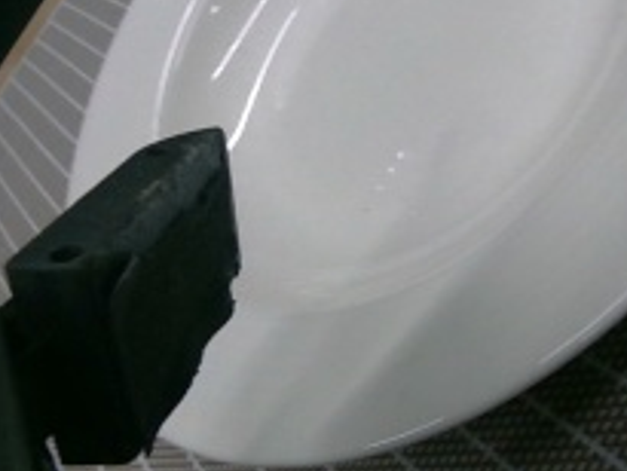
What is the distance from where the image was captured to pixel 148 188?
92 mm

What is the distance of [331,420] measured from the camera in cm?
11.4

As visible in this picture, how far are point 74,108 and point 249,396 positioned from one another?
237mm

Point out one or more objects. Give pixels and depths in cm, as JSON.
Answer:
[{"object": "plate", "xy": [451, 87], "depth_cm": 16.0}]

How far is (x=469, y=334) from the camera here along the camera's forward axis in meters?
0.104

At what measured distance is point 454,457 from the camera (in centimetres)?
13.1

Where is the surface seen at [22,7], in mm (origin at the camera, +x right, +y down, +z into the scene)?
(-648, -523, 1629)

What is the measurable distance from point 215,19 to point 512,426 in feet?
0.510

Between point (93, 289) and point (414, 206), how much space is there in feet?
0.301

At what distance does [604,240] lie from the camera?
9.3 centimetres

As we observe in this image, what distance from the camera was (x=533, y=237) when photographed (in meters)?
0.106

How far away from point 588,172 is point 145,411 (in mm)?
73

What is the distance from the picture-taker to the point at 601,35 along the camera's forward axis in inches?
5.24

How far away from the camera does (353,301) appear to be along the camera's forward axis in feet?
0.443

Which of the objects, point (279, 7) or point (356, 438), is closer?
point (356, 438)

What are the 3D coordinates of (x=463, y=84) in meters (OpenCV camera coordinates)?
(0.037, -0.037, 0.158)

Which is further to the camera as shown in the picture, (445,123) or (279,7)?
(279,7)

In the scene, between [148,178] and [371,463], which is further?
[371,463]
